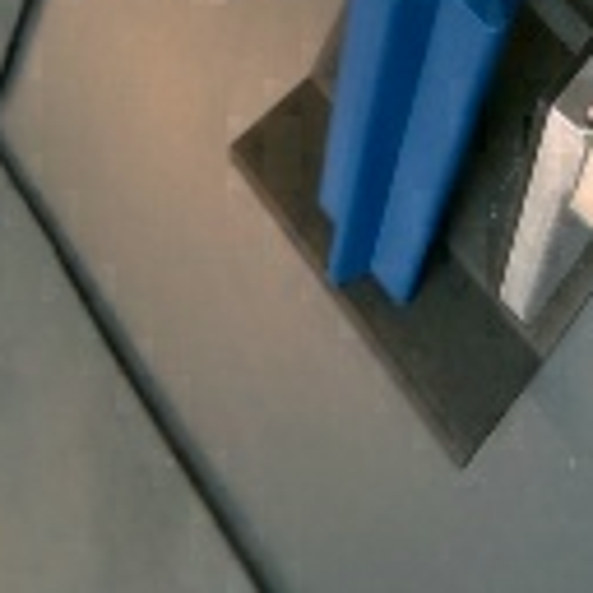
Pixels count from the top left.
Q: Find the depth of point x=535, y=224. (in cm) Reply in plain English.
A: Measured from the camera, point x=535, y=224 is 11.9 centimetres away.
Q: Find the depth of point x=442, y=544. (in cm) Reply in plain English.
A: Measured from the camera, point x=442, y=544 is 28.2 centimetres away.
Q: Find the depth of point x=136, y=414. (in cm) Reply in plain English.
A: Measured from the camera, point x=136, y=414 is 35.1 centimetres away.
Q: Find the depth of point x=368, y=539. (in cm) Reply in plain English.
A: Measured from the camera, point x=368, y=539 is 30.1 centimetres away.
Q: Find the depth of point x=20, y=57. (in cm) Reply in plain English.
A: Measured from the camera, point x=20, y=57 is 38.5 centimetres away.
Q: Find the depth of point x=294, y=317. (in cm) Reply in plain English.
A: Measured from the camera, point x=294, y=317 is 30.8 centimetres away.
